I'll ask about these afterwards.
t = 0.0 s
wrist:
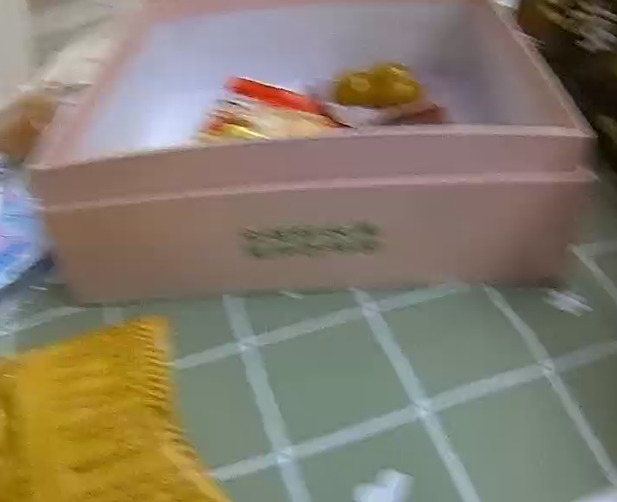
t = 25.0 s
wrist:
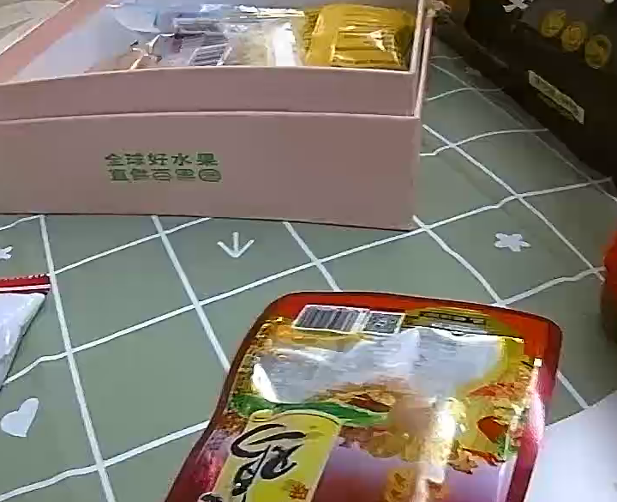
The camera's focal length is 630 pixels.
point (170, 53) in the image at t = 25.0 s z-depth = 320 millimetres
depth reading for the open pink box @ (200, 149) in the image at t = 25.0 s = 242 millimetres
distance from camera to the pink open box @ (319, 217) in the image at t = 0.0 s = 222 millimetres
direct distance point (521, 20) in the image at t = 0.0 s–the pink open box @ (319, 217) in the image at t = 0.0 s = 241 millimetres
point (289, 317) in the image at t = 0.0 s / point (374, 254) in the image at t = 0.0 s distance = 39 millimetres
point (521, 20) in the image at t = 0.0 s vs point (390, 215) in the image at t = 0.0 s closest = Point (390, 215) in the image at t = 0.0 s
